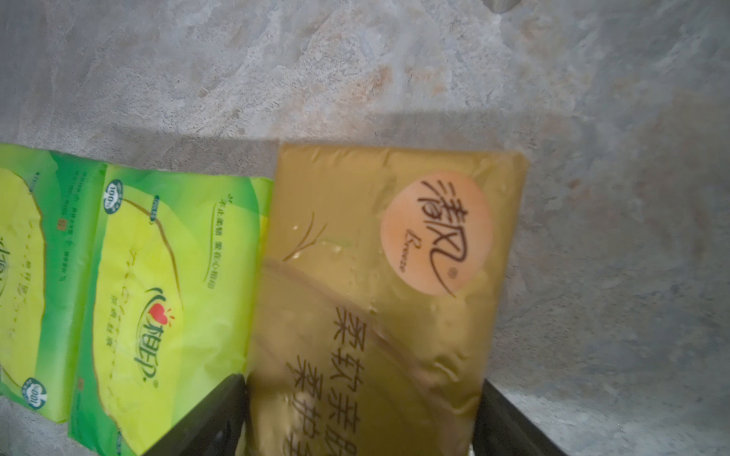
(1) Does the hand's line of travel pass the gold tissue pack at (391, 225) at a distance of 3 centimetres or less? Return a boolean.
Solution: False
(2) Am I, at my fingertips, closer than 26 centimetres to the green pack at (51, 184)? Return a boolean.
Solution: True
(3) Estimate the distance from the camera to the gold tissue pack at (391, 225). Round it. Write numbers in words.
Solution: Eight centimetres
